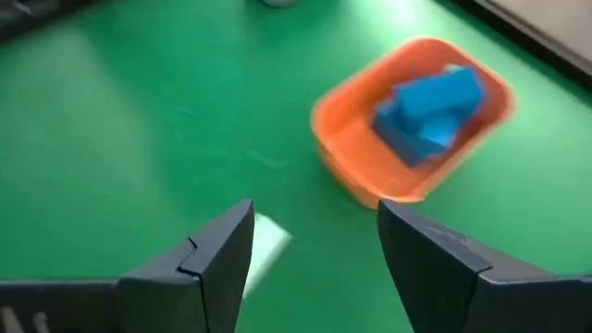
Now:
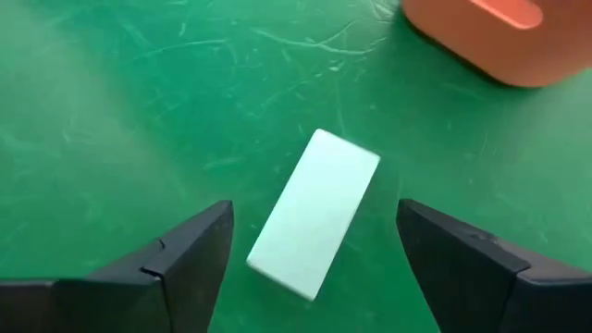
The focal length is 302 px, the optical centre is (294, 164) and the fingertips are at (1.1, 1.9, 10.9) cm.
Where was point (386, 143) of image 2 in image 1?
[297, 229]
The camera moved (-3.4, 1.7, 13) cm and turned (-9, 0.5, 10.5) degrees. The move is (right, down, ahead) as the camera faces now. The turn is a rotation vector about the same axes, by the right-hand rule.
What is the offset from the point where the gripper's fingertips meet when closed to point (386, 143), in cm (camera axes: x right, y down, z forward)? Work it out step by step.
In image 1: (297, 229)
Lens distortion: small
Corrected for the turn = (297, 229) rotated by (9, -0.5, -10.5) degrees = (302, 180)
Parallax in x = 302 - 386 = -84 px
Pixels from centre = 302 - 294 = 8 px
Depth = (focal length · move right - pixels from centre · move ahead) / parallax = (302 · (-3.4) - 8 · 13) / (-84) = (-1026.8 - 104) / (-84) = -1130.8 / (-84) = 13.5 cm
Right of the camera = (x - centre x) · depth / focal length = (386 - 294) · 13.5 / 302 = 4.1 cm
Down from the camera = (y - centre y) · depth / focal length = (143 - 164) · 13.5 / 302 = -0.9 cm
Offset = (right, down, depth) - fingertips = (4.1, -0.9, 13.5) - (1.1, 1.9, 10.9) = (3.0, -2.8, 2.6) cm
Between the fingers? no
